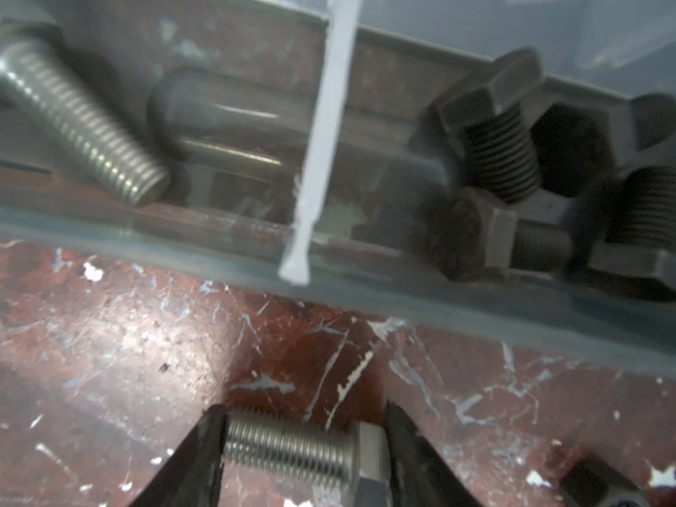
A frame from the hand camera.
1. For the spot at column 182, row 390 and the dark fastener at column 595, row 483, whose distance to the camera is larger?
the dark fastener at column 595, row 483
2. For the spot at column 66, row 94 and the silver bolt at column 291, row 448, whose distance to the camera is larger?
the silver bolt at column 291, row 448
3. what depth is the spot at column 75, row 341 at
In centimetres, please.
around 8.4 cm
4. Estimate the true distance between the spot at column 237, row 43 and the silver bolt at column 291, row 448. In centimetres, please.
around 11.4 cm
5. Find out if the spot at column 237, row 43 is farther than 20 cm from the camera
no
6. From where this photo was taken, how far away is the spot at column 528, row 192? In centimetres, please.
around 8.5 cm
7. Depth to the spot at column 49, row 263, please. In centimetres, please.
around 8.0 cm
